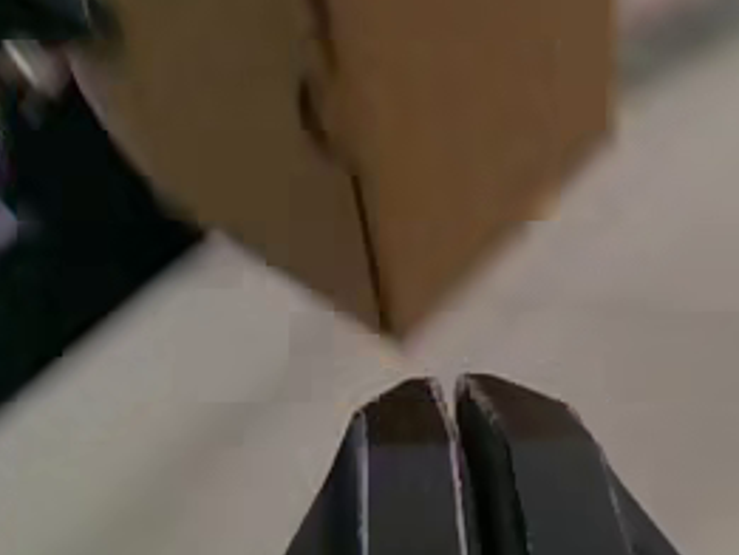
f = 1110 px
1. From the camera, how far is point 366,460? A rough figure will do.
76 millimetres.
2. Need to know how much deeper point 375,159 is than point 392,519. A rough figure will do.
My estimate is 115 millimetres.
3. Say the depth of point 389,460. A rough figure will do.
Close to 77 millimetres.
4. what's the gap in depth from point 451,488 to point 406,267
A rough figure will do.
Point 406,267 sits 129 millimetres further back.
5. From the camera, how far is point 86,29? A rough figure will do.
238 millimetres.
